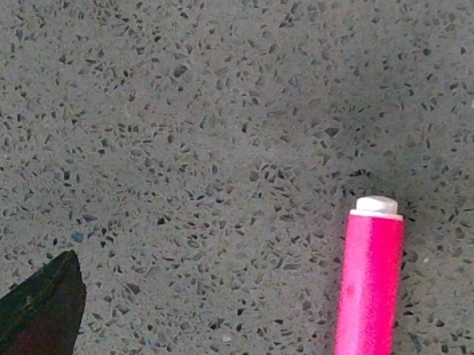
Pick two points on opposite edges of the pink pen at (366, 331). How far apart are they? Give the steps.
Physical size ≈ 1.6 cm
Endpoints: (335, 328), (392, 334)
Size in pixels = √((392 - 335)² + (334 - 328)²) = 57 px
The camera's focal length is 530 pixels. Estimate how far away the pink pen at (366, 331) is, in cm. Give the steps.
Distance from the camera = focal length · physical size / size in pixels = 530 · 1.6 / 57 = 14.9 cm
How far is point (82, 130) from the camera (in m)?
0.173
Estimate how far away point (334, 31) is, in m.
0.168
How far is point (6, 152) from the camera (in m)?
0.175
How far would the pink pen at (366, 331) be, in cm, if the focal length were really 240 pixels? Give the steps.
Distance from the camera = focal length · physical size / size in pixels = 240 · 1.6 / 57 = 6.7 cm
